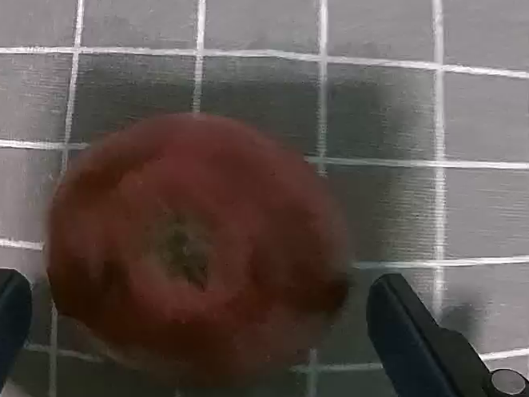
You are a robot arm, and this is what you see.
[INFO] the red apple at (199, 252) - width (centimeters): 6.1
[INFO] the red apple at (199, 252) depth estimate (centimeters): 8.9
